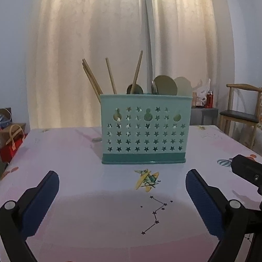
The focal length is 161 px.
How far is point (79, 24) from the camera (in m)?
1.313
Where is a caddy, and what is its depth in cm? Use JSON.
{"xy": [142, 129], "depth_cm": 33.1}
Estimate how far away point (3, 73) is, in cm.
110.5
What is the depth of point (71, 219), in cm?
19.0
